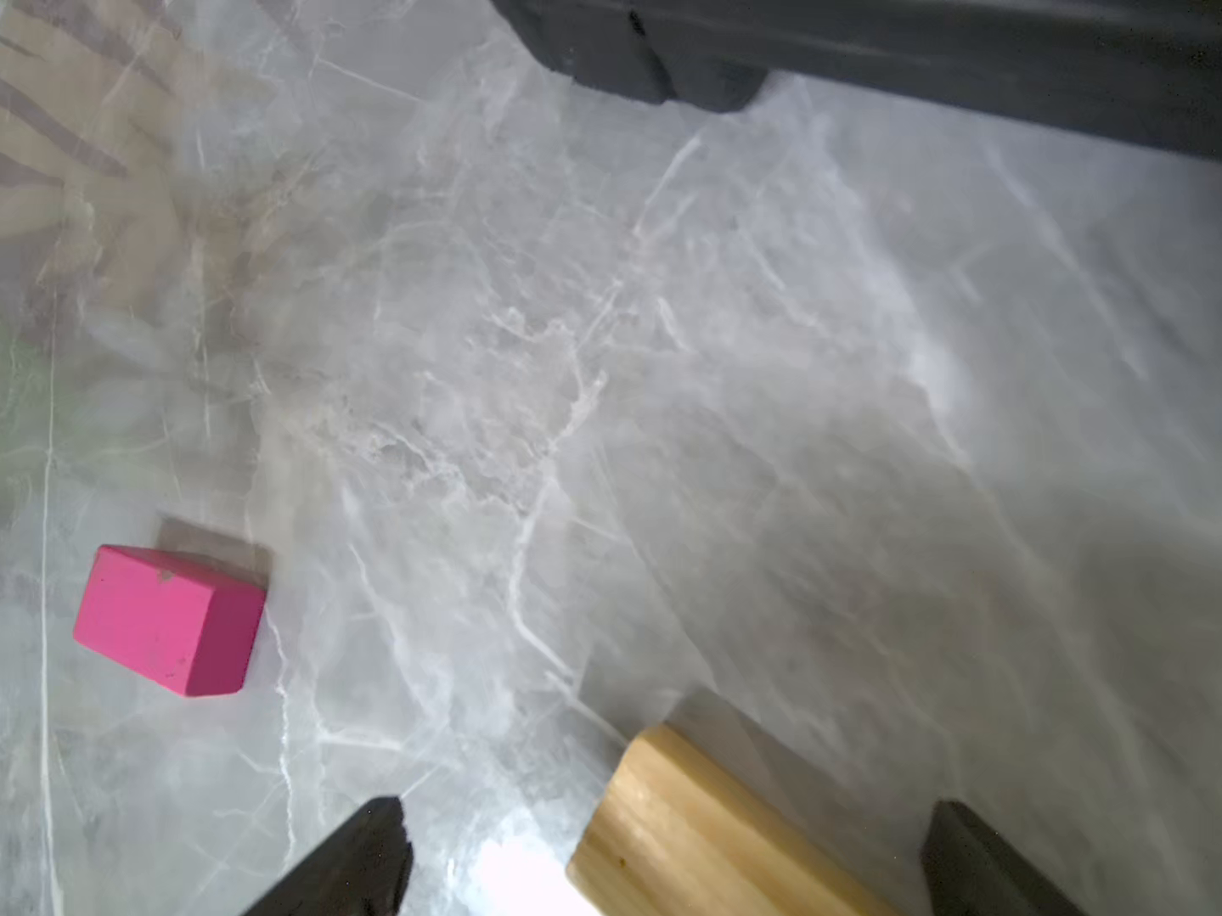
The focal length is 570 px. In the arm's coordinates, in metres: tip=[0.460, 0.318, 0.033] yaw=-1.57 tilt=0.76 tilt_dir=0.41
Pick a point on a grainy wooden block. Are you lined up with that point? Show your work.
Grainy wooden block: at (740, 901)
Where the gripper would land, going straight down: (681, 825)
Error right in the picture ≈ 0.011 m
Error up in the picture ≈ -0.010 m
Picture right, in the arm's axes = (cos(yaw), sin(yaw)) = (cos(-1.57), sin(-1.57)) = (0.001, -1.000)
Picture up, in the arm's axes = (-sin(yaw), cos(yaw)) = (1.000, 0.001)
Move = error right × picture right + error up × picture up = 0.011 × (0.001, -1.000) + (-0.010) × (1.000, 0.001) = (-0.010, -0.011) m
Target = tip + move = (0.460, 0.318) + (-0.010, -0.011) = (0.450, 0.307) m
Distance to move = √((-0.010)² + (-0.011)²) = 0.015 m
Lined up (within 0.02 m)? 0.015 < 0.02, so yes
